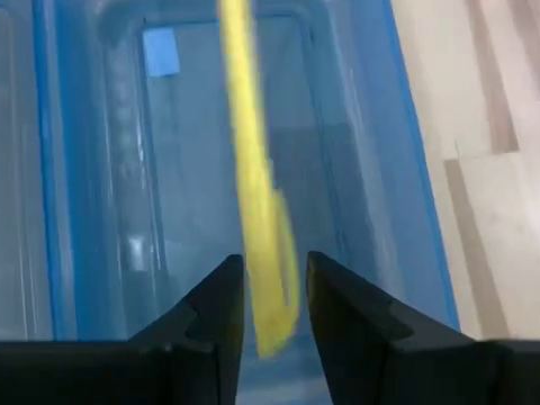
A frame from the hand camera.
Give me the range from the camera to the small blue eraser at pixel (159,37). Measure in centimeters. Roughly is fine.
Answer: Approx. 19 centimeters.
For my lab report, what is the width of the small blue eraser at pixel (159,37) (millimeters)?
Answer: Approx. 16 millimeters.
